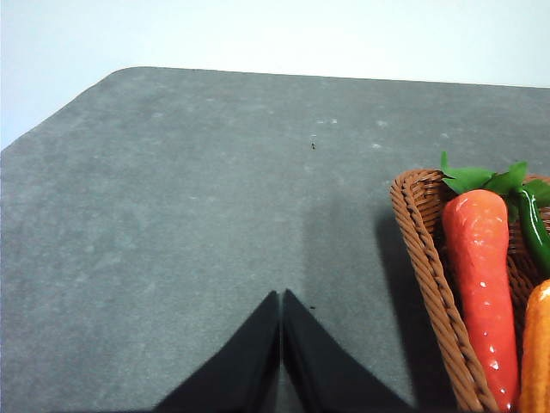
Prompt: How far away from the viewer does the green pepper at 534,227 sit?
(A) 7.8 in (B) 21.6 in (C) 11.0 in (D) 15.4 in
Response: C

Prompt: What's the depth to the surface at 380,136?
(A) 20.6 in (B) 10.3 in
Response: A

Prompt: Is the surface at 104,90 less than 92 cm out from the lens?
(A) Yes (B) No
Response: A

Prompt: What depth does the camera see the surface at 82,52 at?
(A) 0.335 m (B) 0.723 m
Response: B

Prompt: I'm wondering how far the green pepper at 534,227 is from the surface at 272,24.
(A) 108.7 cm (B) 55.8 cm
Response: B

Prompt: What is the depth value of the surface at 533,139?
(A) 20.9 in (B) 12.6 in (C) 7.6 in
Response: A

